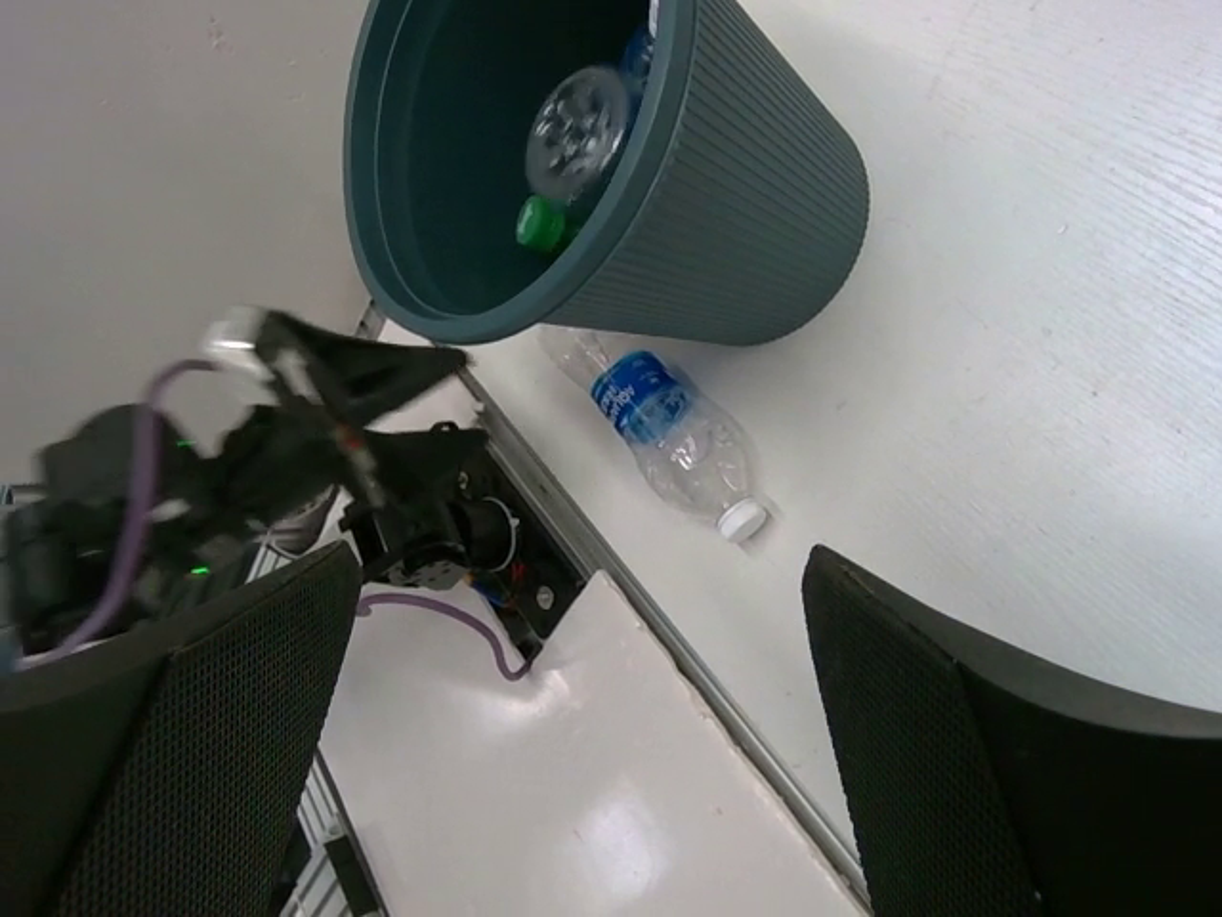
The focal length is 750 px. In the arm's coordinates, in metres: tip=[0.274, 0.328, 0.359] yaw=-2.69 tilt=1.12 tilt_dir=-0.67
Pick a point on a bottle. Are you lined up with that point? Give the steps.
Bottle: at (684, 440)
Spot straight below the gripper: (1020, 530)
Gap right in the picture ≈ -0.210 m
Gap up in the picture ≈ 0.060 m
Picture right, in the arm's axes = (cos(yaw), sin(yaw)) = (cos(-2.69), sin(-2.69)) = (-0.900, -0.436)
Picture up, in the arm's axes = (-sin(yaw), cos(yaw)) = (0.436, -0.900)
Move = gap right × picture right + gap up × picture up = -0.210 × (-0.900, -0.436) + 0.060 × (0.436, -0.900) = (0.215, 0.038) m
Goal = tip + move = (0.274, 0.328) + (0.215, 0.038) = (0.489, 0.366) m
Length of the move = √(0.215² + 0.038²) = 0.218 m
Lined up (within 0.02 m)? 0.218 ≥ 0.02, so no
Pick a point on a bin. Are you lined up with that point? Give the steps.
Bin: at (722, 234)
Spot straight below the gripper: (1020, 530)
Gap right in the picture ≈ -0.082 m
Gap up in the picture ≈ 0.136 m
Picture right, in the arm's axes = (cos(yaw), sin(yaw)) = (cos(-2.69), sin(-2.69)) = (-0.900, -0.436)
Picture up, in the arm's axes = (-sin(yaw), cos(yaw)) = (0.436, -0.900)
Move = gap right × picture right + gap up × picture up = -0.082 × (-0.900, -0.436) + 0.136 × (0.436, -0.900) = (0.133, -0.087) m
Goal = tip + move = (0.274, 0.328) + (0.133, -0.087) = (0.407, 0.241) m
Length of the move = √(0.133² + (-0.087)²) = 0.159 m
Lined up (within 0.02 m)? 0.159 ≥ 0.02, so no
